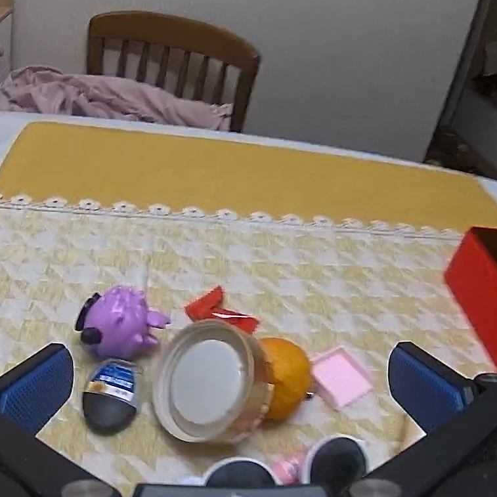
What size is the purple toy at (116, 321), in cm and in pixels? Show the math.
Actual size ≈ 5.1 cm
Opposite edges: (92, 297), (145, 350)
Size in the image = √((145 - 92)² + (350 - 297)²) = 75 px
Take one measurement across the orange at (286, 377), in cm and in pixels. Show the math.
Actual size ≈ 5.1 cm
Opposite edges: (283, 338), (290, 416)
Size in the image = √((290 - 283)² + (416 - 338)²) = 78 px
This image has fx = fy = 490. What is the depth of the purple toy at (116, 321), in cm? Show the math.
Distance = focal length × actual size / size in the image = 490 × 5.1 / 75 = 33.3 cm
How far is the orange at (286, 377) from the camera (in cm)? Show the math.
Distance = focal length × actual size / size in the image = 490 × 5.1 / 78 = 32.0 cm
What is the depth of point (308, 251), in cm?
48.7
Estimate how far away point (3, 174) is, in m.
0.493
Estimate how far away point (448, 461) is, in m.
0.066
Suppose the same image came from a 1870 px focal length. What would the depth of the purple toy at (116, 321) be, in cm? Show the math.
Distance = focal length × actual size / size in the image = 1870 × 5.1 / 75 = 127.2 cm
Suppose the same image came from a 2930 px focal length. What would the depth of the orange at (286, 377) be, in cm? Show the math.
Distance = focal length × actual size / size in the image = 2930 × 5.1 / 78 = 191.6 cm
